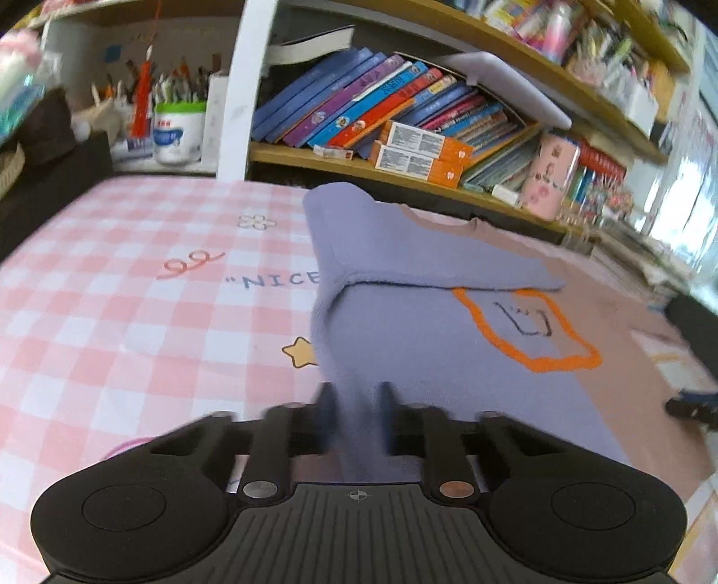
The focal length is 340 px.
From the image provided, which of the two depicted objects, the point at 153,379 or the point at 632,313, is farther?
the point at 632,313

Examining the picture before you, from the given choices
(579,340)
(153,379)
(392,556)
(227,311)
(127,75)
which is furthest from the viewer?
(127,75)

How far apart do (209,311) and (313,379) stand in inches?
3.28

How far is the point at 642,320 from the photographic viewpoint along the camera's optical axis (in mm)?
410

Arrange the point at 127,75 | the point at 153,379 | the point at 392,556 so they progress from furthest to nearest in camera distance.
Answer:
the point at 127,75 → the point at 153,379 → the point at 392,556

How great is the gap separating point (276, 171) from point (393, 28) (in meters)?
0.339

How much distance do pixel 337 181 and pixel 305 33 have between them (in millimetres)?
326

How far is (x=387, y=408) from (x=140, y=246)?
0.842ft

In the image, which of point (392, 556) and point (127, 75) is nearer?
point (392, 556)

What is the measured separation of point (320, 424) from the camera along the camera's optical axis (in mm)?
95

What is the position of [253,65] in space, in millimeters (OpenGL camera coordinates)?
(-135, 311, -328)

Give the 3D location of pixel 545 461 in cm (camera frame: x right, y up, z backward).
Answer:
(4.3, -3.5, -6.3)

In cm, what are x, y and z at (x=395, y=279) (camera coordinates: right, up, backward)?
(2.8, 2.5, -26.6)

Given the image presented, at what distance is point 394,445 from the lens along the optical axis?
3.64 inches

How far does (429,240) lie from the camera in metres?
0.360

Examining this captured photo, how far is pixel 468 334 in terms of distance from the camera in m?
0.239

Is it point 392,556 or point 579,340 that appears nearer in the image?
point 392,556

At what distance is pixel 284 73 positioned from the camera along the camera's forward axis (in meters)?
0.430

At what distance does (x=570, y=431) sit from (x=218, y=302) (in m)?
0.249

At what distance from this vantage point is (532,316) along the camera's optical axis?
293 mm

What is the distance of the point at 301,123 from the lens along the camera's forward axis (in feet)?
1.523

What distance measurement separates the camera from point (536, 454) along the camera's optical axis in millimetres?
72

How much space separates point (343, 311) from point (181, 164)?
0.412 metres
